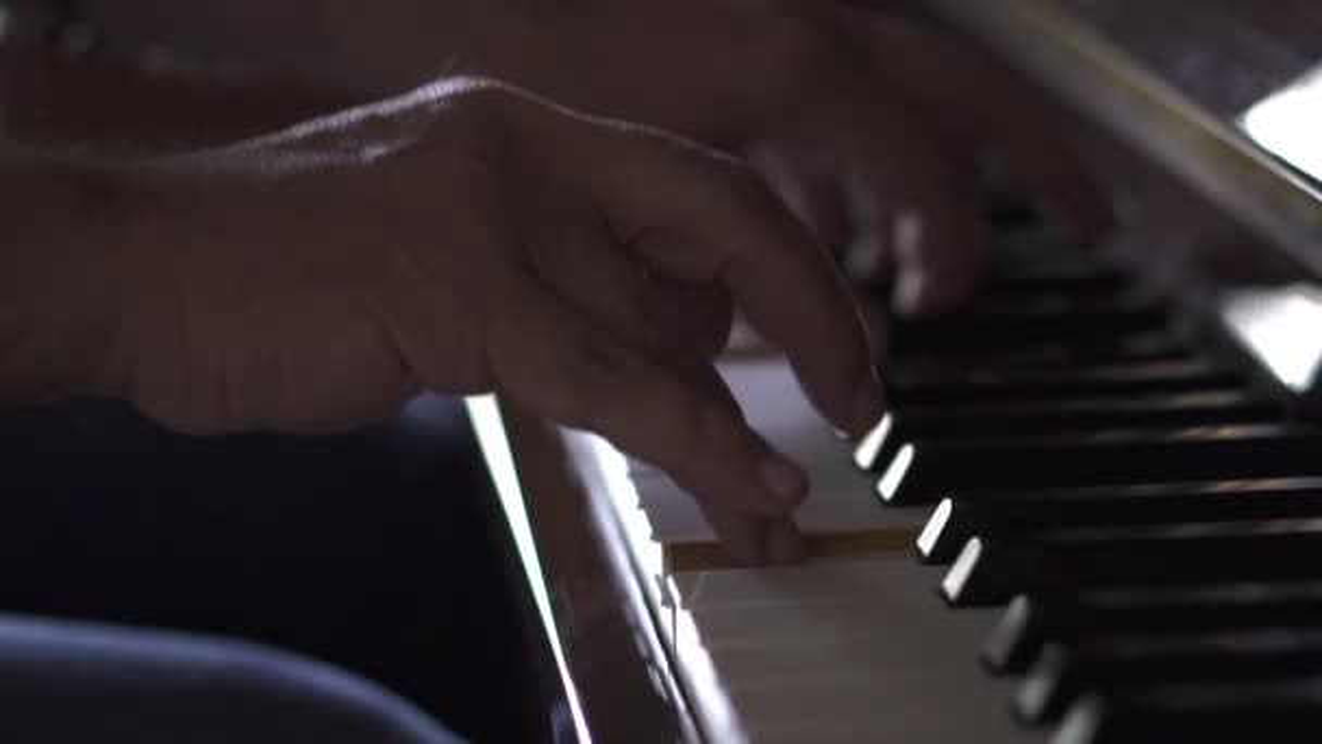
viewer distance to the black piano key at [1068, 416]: 25.0 inches
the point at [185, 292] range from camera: 22.3 inches
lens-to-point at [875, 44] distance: 31.4 inches
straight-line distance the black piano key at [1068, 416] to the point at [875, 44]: 7.5 inches
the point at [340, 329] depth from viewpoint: 22.3 inches
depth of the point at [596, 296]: 22.4 inches
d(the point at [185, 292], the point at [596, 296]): 3.1 inches
